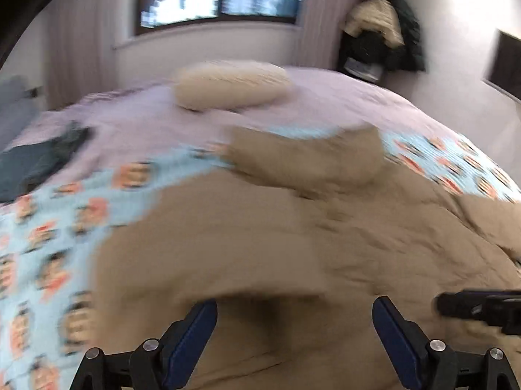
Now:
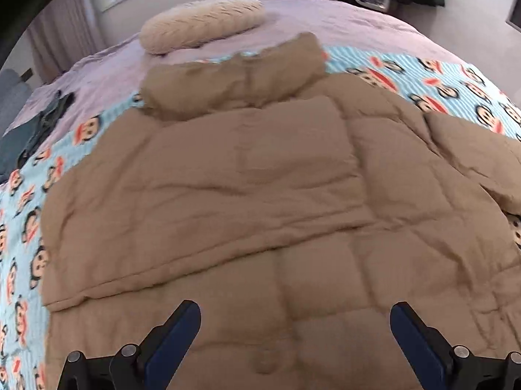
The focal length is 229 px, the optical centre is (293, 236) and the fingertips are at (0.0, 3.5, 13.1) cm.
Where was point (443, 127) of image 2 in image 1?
[468, 206]
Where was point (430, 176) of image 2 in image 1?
[469, 244]
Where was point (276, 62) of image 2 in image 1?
[361, 154]
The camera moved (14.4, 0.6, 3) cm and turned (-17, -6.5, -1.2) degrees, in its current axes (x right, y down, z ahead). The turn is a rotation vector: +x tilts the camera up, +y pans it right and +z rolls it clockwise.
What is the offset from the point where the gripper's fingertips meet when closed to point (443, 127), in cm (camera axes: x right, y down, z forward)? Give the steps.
Match in image 1: (468, 206)
Lens distortion: too large to triangulate
Depth ≈ 21.6 cm
Right of the camera ≈ 18.7 cm
Down from the camera ≈ -13.7 cm
Offset = (right, down, depth) - fingertips = (18.7, -13.7, 21.6) - (0.0, 3.5, 13.1) = (18.7, -17.2, 8.5) cm
Would the fingertips close on that exact spot? no
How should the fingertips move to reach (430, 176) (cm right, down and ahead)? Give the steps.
Match in image 1: (469, 244)
Lens distortion: too large to triangulate
Depth ≈ 18.5 cm
Right of the camera ≈ 13.1 cm
Down from the camera ≈ -5.8 cm
Offset = (right, down, depth) - fingertips = (13.1, -5.8, 18.5) - (0.0, 3.5, 13.1) = (13.1, -9.3, 5.4) cm
Would the fingertips close on that exact spot? no
